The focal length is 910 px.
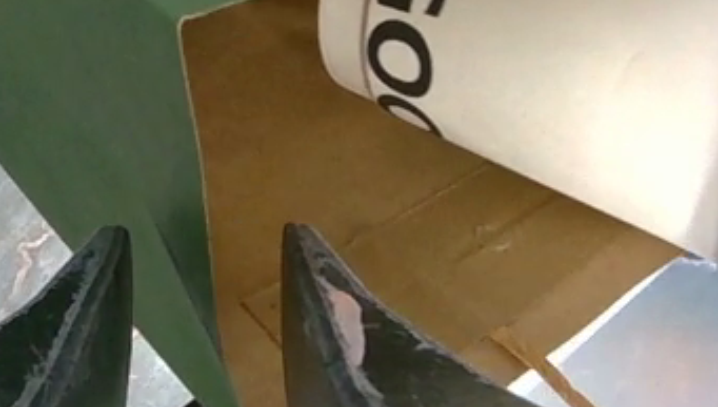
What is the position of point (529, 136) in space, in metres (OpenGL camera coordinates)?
(0.035, 0.015, -0.202)

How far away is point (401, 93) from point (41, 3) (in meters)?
0.10

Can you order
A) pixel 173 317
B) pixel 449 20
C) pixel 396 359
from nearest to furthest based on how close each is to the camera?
pixel 396 359 < pixel 173 317 < pixel 449 20

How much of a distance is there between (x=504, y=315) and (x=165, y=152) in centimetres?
10.8

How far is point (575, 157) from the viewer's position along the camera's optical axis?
196 mm

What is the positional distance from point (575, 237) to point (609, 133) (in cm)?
4.8

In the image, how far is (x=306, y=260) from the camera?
12.2 centimetres

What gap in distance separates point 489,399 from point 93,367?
1.45 inches

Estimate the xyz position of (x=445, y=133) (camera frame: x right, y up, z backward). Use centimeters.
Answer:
(2.0, 1.7, -22.4)

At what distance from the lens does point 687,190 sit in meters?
0.18

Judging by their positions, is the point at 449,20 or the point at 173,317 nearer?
the point at 173,317

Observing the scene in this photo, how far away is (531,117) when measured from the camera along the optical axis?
0.647 ft

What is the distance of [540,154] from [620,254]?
0.129ft

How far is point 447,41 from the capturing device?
0.20 meters

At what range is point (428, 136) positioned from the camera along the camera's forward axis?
25.7cm

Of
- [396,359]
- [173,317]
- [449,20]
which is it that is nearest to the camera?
[396,359]

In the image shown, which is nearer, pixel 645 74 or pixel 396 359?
pixel 396 359

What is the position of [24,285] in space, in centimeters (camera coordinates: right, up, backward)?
(-14.3, -3.5, -37.6)

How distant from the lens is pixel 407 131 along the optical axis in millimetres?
259

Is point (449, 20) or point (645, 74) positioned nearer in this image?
point (645, 74)

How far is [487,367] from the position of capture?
20.1 centimetres

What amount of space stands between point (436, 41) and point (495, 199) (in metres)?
0.05

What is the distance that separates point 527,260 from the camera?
22.4cm
